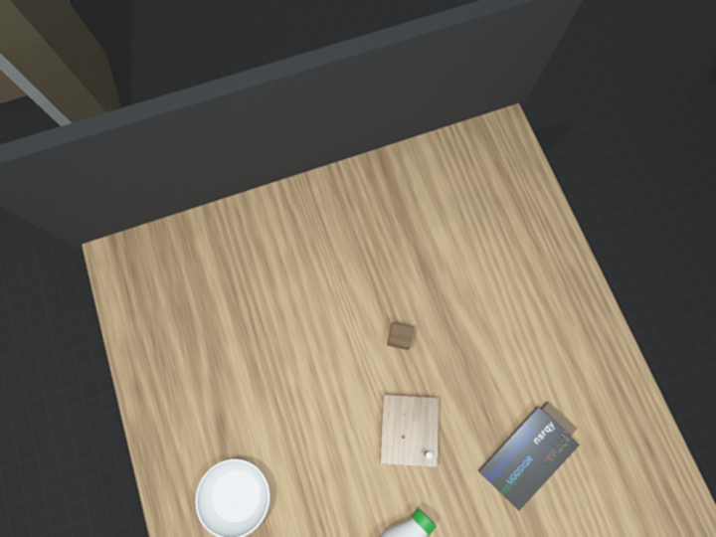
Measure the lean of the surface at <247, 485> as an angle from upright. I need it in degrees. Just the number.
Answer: 90
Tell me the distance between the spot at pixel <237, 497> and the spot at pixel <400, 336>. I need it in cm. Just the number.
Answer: 28.7
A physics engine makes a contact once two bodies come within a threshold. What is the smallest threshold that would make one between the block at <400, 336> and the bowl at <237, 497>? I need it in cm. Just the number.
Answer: 22.4
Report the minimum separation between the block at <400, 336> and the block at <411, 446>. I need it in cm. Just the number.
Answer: 6.0
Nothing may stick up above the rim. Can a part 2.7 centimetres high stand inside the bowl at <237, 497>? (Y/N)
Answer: N
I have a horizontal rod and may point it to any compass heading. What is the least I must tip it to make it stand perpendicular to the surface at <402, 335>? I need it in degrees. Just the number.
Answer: 90
